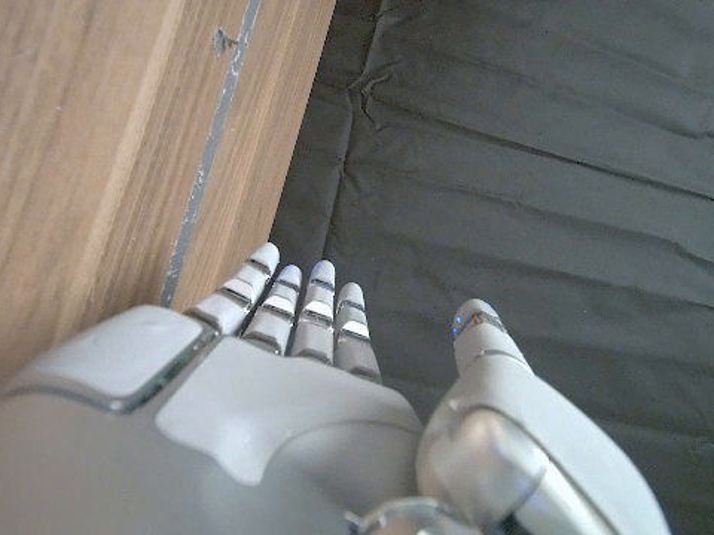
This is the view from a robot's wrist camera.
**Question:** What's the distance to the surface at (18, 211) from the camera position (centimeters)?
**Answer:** 10.6 cm.

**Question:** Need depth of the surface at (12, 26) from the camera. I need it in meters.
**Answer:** 0.092 m.

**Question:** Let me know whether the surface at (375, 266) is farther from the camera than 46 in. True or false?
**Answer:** False.

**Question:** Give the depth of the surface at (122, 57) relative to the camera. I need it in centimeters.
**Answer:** 13.5 cm.

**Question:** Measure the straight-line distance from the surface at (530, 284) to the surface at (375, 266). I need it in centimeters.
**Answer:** 24.6 cm.

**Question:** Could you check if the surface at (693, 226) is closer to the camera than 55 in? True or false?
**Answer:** True.

